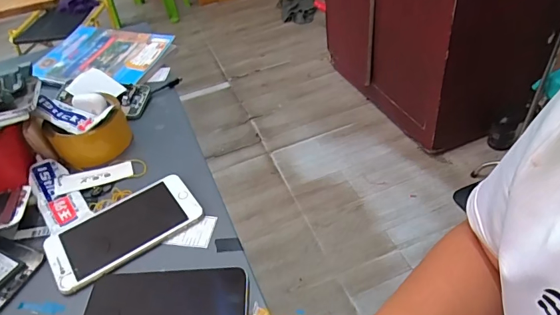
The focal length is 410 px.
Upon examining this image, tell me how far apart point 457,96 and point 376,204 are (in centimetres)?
42.4

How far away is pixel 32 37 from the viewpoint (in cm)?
201.0

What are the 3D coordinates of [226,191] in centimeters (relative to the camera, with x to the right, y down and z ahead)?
(-19.2, 12.3, 148.0)

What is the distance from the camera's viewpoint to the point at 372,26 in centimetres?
152.5

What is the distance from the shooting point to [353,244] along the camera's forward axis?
124.4 cm

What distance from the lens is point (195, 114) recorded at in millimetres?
1821

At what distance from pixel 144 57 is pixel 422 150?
43.14 inches

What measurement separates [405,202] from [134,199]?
1045mm

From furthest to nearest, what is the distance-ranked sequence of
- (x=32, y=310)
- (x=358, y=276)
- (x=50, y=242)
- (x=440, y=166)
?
1. (x=440, y=166)
2. (x=358, y=276)
3. (x=50, y=242)
4. (x=32, y=310)

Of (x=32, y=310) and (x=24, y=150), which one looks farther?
(x=24, y=150)

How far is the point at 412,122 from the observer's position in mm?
1488

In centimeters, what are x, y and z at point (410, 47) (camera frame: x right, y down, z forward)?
(43.6, -36.4, 138.6)

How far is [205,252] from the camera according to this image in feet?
1.345

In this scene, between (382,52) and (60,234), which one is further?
(382,52)

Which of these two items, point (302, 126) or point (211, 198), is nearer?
point (211, 198)

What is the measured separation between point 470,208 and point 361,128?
3.994 ft

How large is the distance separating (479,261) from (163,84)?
0.494 m

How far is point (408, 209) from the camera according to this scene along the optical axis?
1.308 meters

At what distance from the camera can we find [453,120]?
1359 mm

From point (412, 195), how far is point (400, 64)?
0.470 m

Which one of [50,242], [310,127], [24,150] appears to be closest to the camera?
[50,242]

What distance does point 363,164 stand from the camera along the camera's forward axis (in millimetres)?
1458

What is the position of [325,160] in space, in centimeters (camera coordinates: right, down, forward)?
(16.8, 1.1, 150.6)
